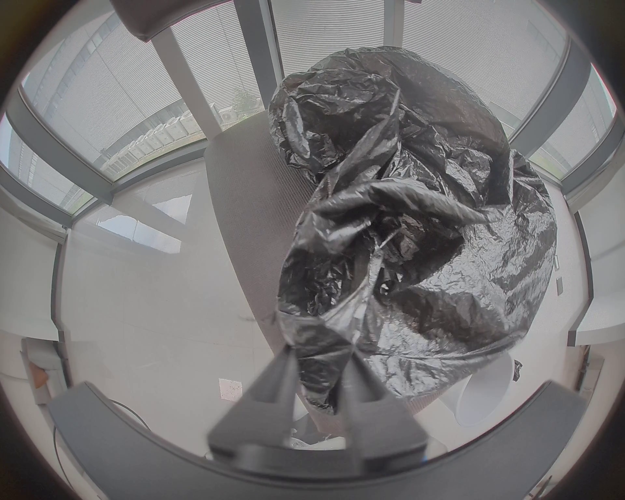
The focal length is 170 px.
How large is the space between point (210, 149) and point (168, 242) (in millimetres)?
685

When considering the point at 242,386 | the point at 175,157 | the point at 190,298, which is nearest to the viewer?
the point at 242,386

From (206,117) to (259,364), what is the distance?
0.642m

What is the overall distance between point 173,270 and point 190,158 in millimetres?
595

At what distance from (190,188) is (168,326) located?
630 mm

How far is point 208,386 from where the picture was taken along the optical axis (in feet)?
1.495

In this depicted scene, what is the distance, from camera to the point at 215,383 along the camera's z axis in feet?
1.510

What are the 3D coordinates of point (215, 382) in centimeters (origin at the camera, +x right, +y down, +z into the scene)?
(-35.9, 48.3, 46.1)

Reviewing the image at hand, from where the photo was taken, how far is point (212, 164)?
165 mm

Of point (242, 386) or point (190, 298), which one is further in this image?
point (190, 298)

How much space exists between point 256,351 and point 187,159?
0.982m

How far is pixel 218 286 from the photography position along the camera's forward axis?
0.552 metres

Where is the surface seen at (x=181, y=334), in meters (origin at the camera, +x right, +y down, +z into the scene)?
(-0.511, 0.324, 0.510)

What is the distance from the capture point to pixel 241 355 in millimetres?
488

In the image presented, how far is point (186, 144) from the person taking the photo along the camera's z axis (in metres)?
0.681

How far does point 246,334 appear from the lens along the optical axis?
1.662 ft

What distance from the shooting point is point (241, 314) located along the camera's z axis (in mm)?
524

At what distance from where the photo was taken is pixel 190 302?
1.774 feet

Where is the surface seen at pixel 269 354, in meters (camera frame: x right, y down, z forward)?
(-0.143, 0.337, 0.487)

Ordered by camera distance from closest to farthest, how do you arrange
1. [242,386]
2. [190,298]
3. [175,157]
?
[242,386]
[190,298]
[175,157]

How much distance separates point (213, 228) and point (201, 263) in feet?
0.488
